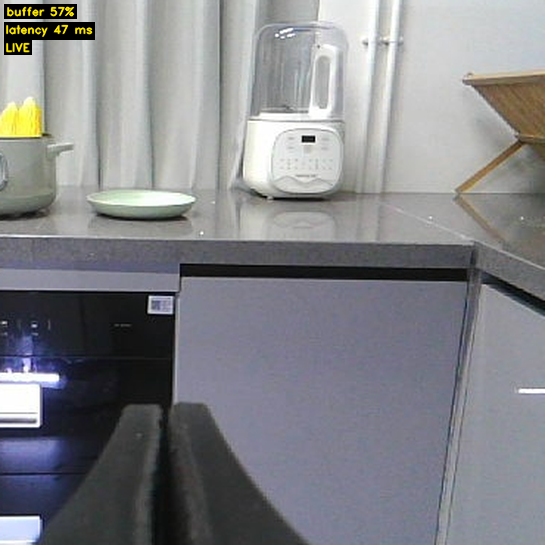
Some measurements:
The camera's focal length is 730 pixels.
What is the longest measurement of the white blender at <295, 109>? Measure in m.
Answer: 0.37
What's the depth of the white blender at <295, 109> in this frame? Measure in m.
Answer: 1.61
